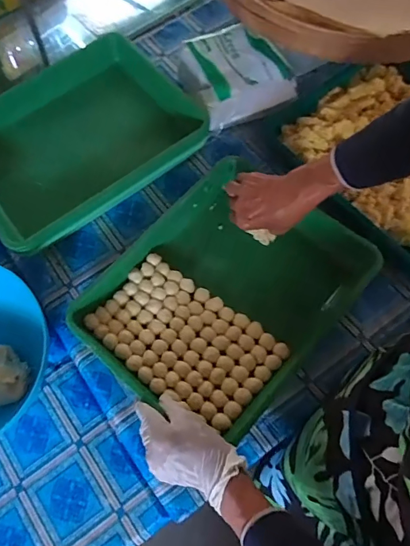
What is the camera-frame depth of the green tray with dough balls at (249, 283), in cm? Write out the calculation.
Edges: (316, 210), (155, 406)
Actual size parallel to the image plane ≈ 34.5 cm
Apparent size = √((316 − 155)² + (406 − 210)²) = 254 px
Focal length ≈ 420 px
Depth = focal length × actual size / apparent size = 420 × 34.5 / 254 = 57.0 cm
